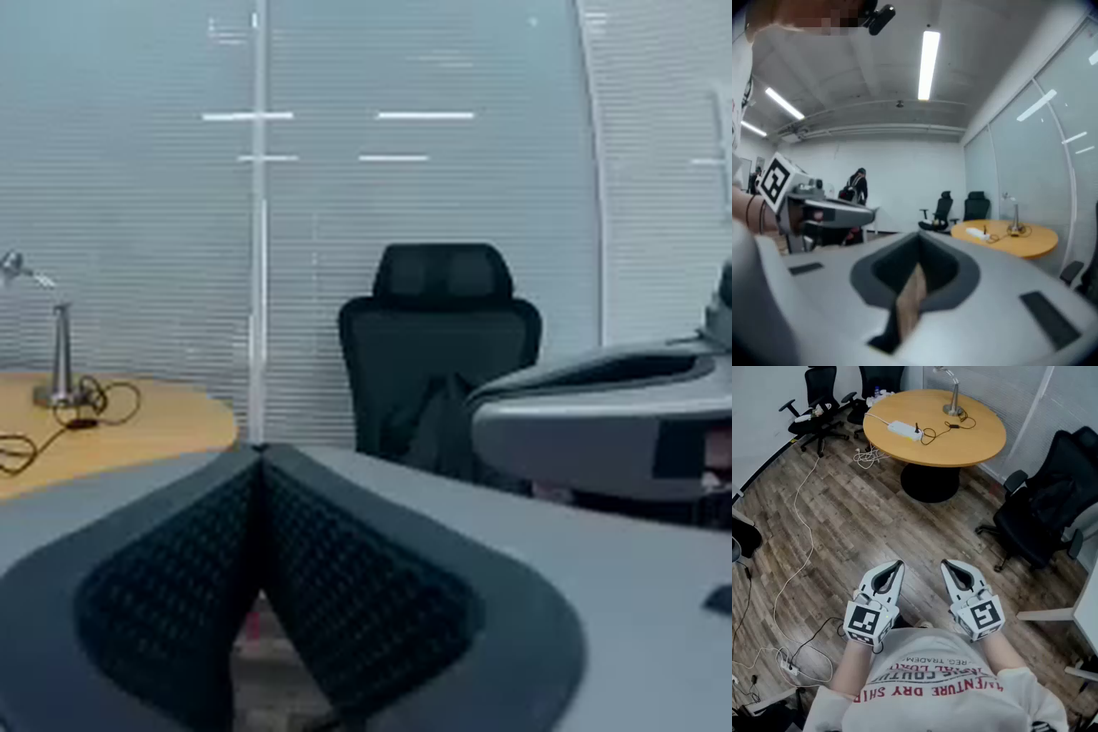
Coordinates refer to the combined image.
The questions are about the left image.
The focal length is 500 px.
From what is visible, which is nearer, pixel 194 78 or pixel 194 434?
pixel 194 434

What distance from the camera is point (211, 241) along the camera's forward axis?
56.30 inches

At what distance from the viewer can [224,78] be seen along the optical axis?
4.338 feet

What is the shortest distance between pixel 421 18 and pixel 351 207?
66.6cm

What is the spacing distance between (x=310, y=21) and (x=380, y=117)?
394 millimetres

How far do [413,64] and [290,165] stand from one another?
507 millimetres

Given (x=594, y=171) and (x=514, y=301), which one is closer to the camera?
(x=514, y=301)

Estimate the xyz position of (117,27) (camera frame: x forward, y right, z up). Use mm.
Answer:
(1243, -796, 1080)

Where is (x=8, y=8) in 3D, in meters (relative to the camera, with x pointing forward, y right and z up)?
(1.171, -1.260, 1.215)

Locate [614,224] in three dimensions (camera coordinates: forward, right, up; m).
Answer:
(1.541, 0.806, 0.407)

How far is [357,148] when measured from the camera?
1412mm

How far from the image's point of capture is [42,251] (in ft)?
4.545

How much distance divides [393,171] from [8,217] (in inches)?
50.91

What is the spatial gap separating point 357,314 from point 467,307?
284 millimetres

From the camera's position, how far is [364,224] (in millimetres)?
1464

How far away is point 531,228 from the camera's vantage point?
59.67 inches

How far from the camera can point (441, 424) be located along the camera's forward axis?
1214 millimetres

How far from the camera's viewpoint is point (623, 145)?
1495 mm

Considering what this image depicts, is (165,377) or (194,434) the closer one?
(194,434)

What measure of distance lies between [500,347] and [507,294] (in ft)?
0.450

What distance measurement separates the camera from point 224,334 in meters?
1.494
